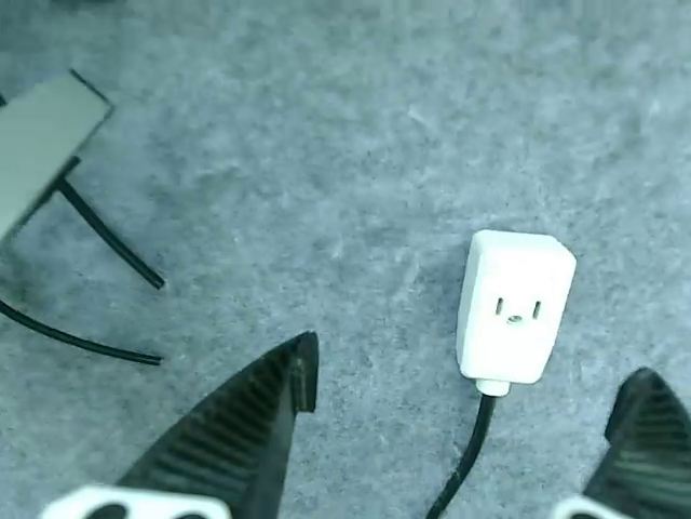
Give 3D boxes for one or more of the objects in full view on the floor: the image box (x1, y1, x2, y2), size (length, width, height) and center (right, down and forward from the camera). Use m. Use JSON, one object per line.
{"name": "white power outlet", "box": [457, 230, 577, 397], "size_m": [0.059, 0.029, 0.025], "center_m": [0.054, 0.019, 0.167]}

